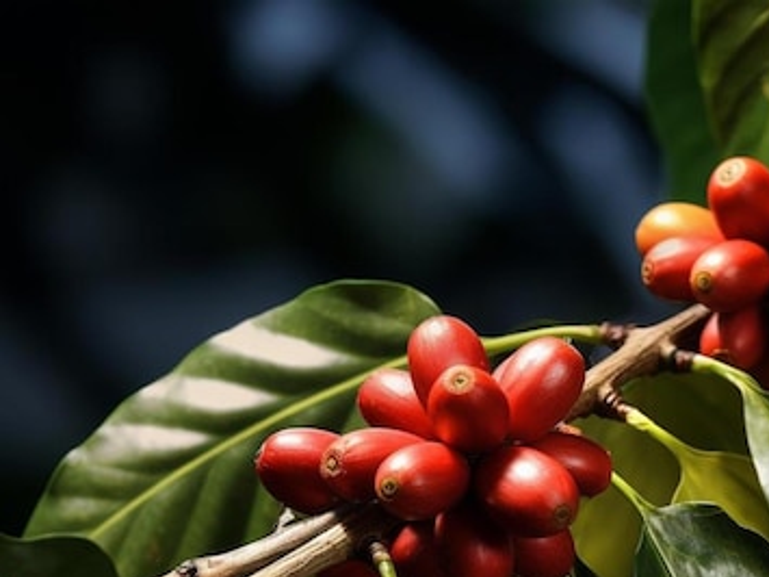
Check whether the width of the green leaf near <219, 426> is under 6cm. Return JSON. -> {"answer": true}
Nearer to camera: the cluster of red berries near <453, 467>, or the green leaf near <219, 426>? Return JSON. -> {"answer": "cluster of red berries"}
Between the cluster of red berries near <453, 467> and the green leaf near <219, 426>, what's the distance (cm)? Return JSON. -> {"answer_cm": 8.0}
